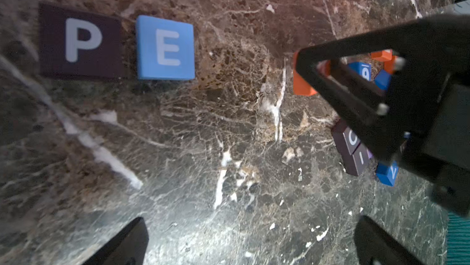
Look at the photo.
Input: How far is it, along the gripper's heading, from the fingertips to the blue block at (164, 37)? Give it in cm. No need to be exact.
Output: about 6 centimetres
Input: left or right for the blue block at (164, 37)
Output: left
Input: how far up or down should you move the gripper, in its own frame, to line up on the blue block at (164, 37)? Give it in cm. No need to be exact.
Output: 7 centimetres up
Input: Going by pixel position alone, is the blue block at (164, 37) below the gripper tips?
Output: no
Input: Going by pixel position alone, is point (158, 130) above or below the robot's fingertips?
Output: above
